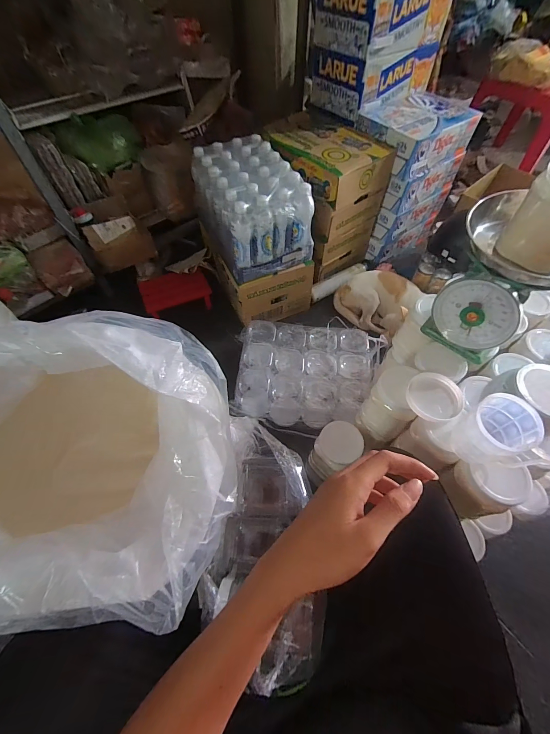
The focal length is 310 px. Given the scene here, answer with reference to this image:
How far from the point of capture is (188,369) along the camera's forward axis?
13.10 inches

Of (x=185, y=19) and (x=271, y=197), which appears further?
(x=185, y=19)

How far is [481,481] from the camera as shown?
0.490 meters

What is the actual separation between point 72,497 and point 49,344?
295 millimetres

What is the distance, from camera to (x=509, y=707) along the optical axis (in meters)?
0.332

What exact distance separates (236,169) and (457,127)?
756 mm

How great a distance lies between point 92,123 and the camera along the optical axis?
1.072 meters

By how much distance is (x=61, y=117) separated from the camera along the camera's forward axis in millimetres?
1036

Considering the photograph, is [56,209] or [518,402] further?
[56,209]

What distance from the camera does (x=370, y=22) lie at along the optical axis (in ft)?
2.935

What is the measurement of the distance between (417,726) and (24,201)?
1.507 metres

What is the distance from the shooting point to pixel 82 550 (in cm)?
32.8

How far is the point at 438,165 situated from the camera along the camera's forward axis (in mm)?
1126

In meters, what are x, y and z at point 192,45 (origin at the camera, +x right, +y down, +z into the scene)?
(-0.348, -1.354, 1.312)

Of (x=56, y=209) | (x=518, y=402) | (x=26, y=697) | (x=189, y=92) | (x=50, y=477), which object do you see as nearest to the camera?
(x=26, y=697)

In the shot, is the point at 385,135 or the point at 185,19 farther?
the point at 185,19

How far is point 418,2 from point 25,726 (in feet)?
5.618

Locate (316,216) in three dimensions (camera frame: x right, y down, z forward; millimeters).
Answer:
(140, -505, 1048)

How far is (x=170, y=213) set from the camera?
4.445ft

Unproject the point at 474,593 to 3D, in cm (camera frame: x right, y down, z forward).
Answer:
(24.9, 28.2, 38.8)

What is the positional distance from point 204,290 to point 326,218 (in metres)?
0.509

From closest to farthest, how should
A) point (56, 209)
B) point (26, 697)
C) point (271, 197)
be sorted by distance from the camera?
point (26, 697) < point (271, 197) < point (56, 209)

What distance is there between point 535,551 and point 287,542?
900mm
